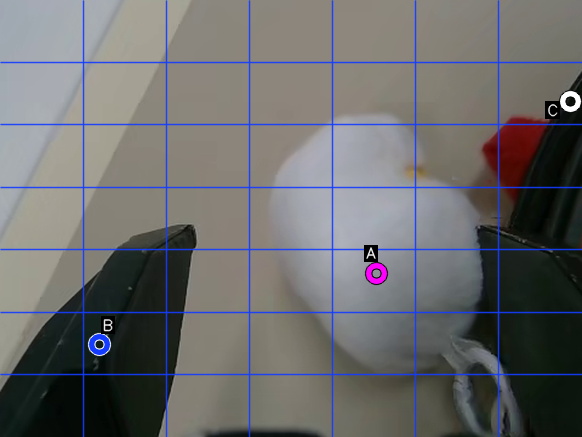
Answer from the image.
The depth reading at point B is 0.062 m.
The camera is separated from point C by 0.109 m.
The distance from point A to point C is 0.061 m.
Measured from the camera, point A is 0.104 m away.
